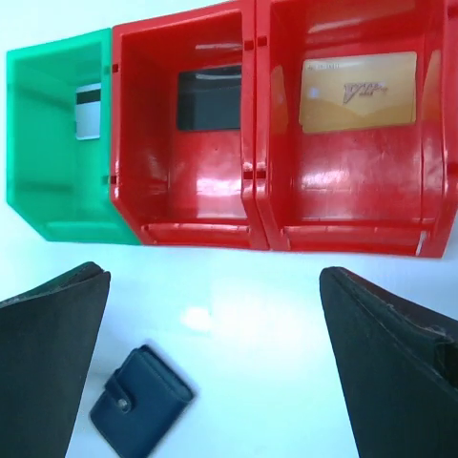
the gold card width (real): 5.9 cm.
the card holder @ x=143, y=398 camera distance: 35.6 cm.
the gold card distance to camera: 29.8 cm.
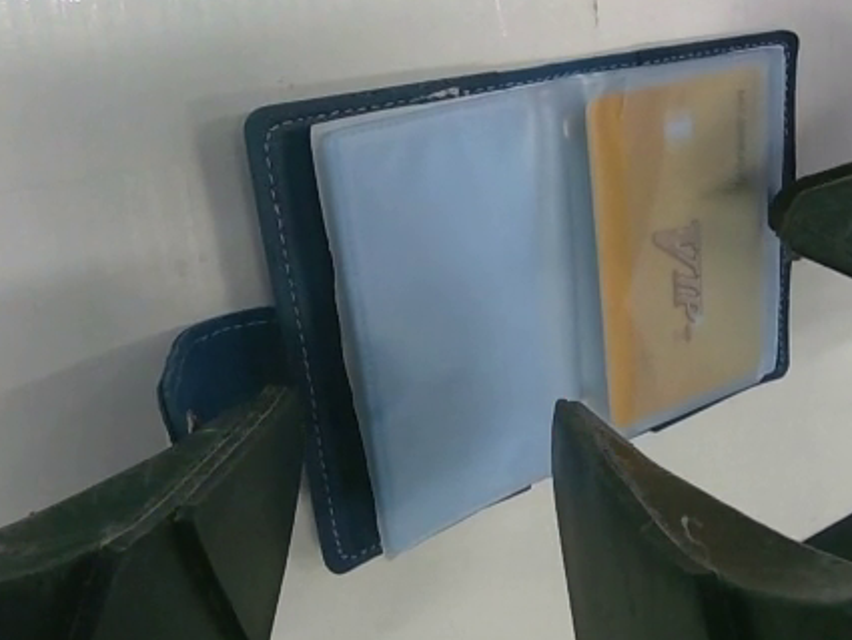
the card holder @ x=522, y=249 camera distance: 17.9 cm.
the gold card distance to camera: 19.4 cm.
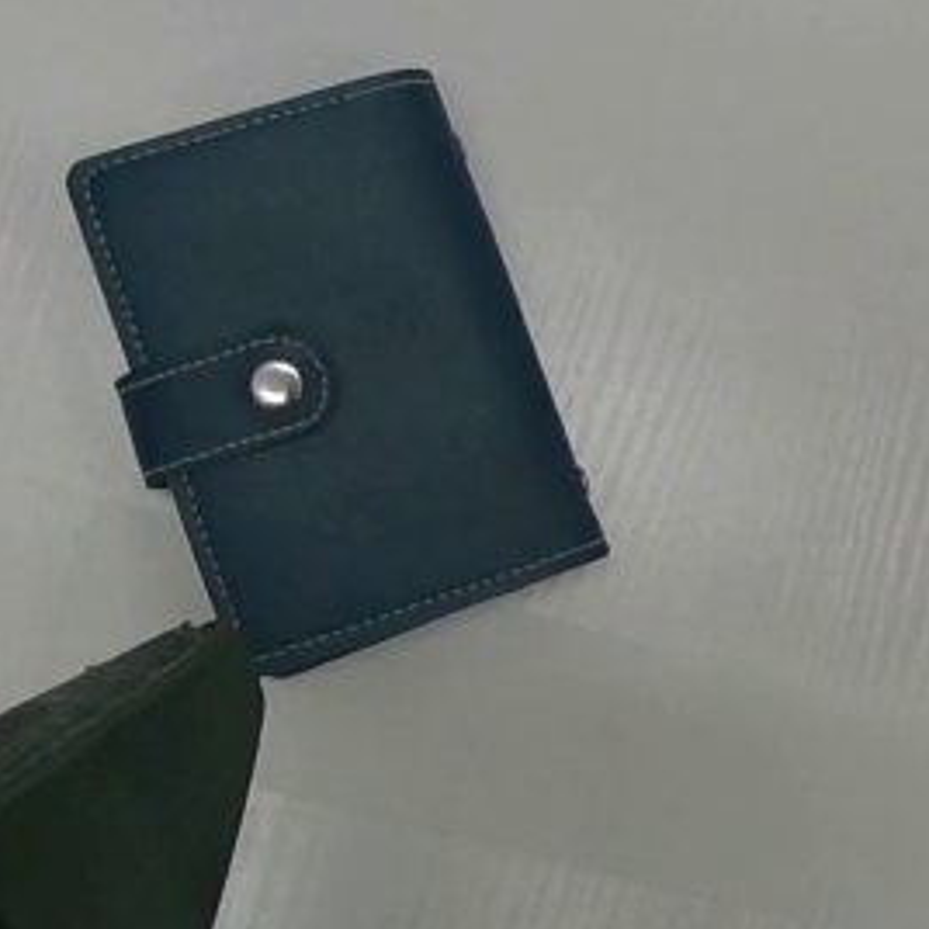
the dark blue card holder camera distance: 26.0 cm.
